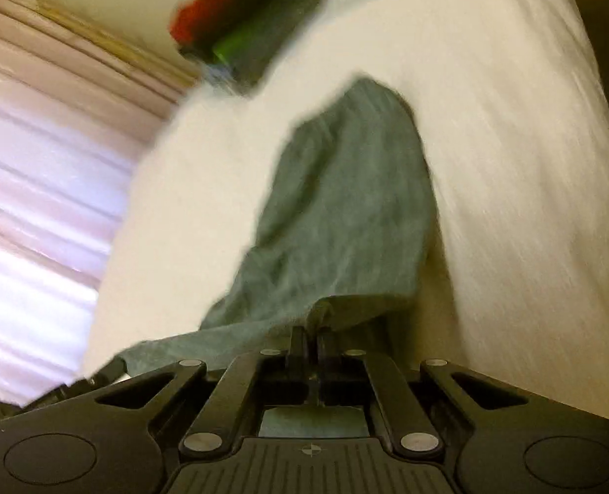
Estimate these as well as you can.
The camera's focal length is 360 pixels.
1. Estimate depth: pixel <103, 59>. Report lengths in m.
1.707 m
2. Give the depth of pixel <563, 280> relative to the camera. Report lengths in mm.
178 mm
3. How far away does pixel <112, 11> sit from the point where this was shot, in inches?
65.7 in
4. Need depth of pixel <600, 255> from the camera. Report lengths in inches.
6.4 in
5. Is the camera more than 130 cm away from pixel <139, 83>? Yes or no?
Yes
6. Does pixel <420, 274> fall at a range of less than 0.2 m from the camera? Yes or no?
No
